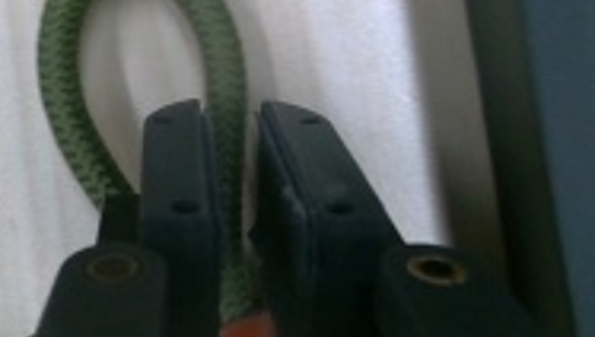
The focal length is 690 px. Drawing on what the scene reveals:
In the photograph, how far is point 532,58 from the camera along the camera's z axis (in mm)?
117

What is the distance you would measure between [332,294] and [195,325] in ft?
0.050

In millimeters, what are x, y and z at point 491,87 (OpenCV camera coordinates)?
(30, -13, 117)

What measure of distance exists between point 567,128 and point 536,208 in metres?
0.014

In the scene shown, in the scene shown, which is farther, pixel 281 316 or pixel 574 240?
pixel 574 240

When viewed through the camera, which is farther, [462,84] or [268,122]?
[462,84]

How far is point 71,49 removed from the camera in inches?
4.40

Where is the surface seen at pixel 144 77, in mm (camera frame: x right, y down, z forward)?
(-26, -16, 117)

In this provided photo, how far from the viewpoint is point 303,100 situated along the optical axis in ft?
0.384

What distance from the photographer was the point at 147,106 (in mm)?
117

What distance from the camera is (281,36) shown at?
0.117m

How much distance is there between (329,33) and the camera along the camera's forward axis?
11.7cm

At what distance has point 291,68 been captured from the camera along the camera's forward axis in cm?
11.7

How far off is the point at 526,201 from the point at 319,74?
38 millimetres

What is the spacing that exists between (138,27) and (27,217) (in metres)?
0.039

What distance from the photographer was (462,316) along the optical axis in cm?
6.7

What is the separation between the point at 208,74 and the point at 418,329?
0.048 meters

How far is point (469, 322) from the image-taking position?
0.066m

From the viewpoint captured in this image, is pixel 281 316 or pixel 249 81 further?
pixel 249 81

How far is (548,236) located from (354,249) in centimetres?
5.3

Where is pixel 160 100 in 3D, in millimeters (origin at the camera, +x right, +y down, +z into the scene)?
(-24, -12, 117)
